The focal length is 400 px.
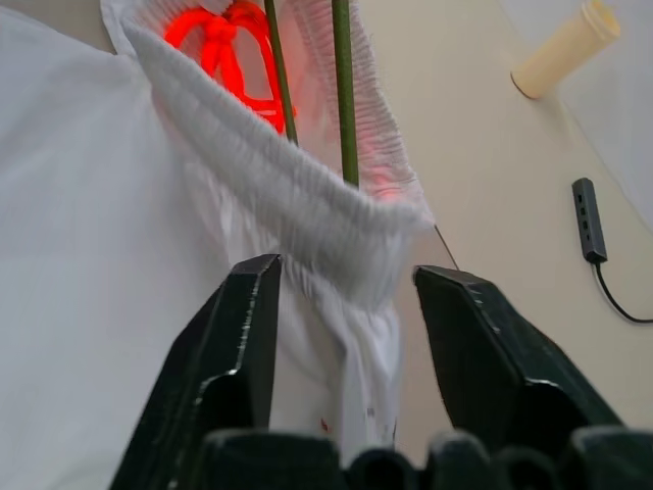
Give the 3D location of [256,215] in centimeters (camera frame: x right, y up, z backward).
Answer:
(-1.7, 0.7, -11.1)

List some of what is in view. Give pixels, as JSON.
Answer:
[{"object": "red drawstring", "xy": [219, 31]}]

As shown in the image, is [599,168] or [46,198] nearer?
[46,198]

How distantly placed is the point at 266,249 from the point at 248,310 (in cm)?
4.7

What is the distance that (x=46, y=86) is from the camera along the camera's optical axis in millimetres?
224

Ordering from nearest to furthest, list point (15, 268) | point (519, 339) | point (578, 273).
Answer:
point (519, 339) → point (15, 268) → point (578, 273)

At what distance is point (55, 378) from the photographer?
174 millimetres

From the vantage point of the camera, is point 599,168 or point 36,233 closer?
point 36,233

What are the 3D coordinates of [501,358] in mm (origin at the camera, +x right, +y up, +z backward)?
(29, -18, -63)

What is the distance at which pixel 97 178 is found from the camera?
0.715 ft

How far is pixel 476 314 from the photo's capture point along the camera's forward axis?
0.070 meters

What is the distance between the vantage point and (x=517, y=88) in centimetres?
54.6

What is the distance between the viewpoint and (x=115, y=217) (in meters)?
0.213

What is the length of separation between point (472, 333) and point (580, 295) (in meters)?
0.428

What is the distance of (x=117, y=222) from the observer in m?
0.212

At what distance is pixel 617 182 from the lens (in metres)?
0.550

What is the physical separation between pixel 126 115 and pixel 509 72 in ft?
1.730

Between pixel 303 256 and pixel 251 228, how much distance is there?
25mm
